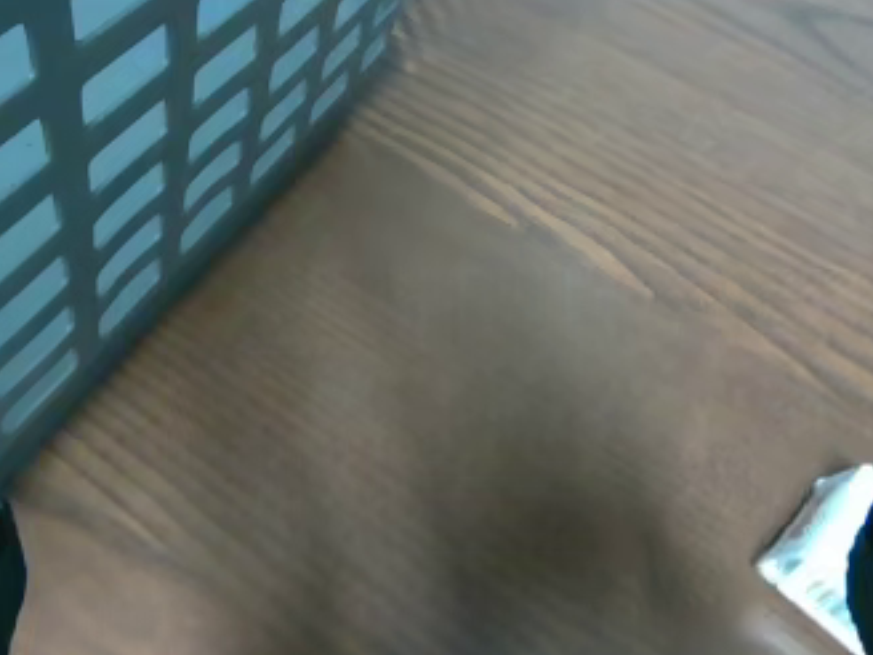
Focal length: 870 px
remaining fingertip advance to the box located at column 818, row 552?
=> about 5.6 inches
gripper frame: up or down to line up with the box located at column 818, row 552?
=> down
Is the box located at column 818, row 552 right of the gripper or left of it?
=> right
